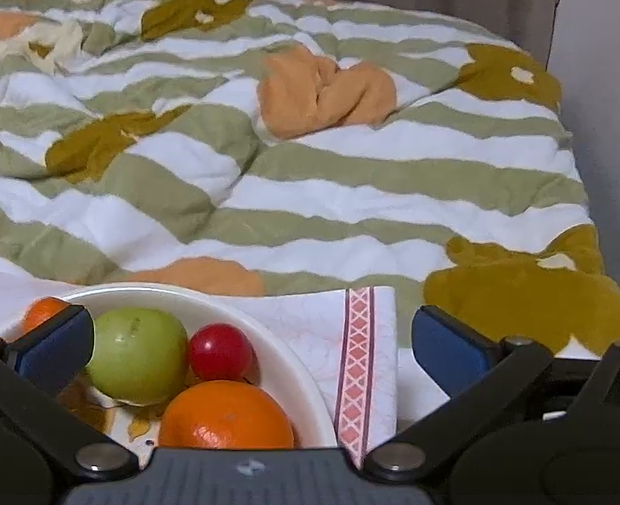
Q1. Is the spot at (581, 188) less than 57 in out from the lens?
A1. Yep

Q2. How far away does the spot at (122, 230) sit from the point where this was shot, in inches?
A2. 21.1 in

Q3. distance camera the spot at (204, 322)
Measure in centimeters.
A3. 26.1 cm

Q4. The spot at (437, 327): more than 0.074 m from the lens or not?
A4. Yep

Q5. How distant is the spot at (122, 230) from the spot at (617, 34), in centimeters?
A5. 89.0 cm

